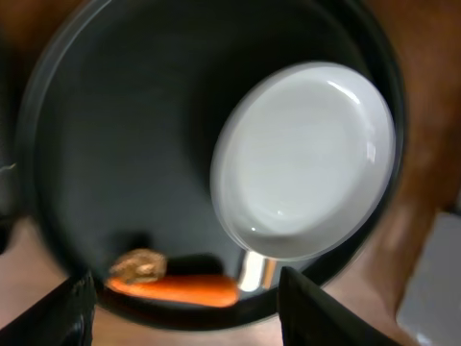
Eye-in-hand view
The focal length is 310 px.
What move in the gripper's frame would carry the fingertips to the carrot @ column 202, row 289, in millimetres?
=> Shift 14 millimetres to the right, 175 millimetres down and 164 millimetres forward.
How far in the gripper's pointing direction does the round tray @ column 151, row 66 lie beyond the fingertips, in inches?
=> 8.1 inches more.
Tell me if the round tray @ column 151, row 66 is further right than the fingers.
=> no
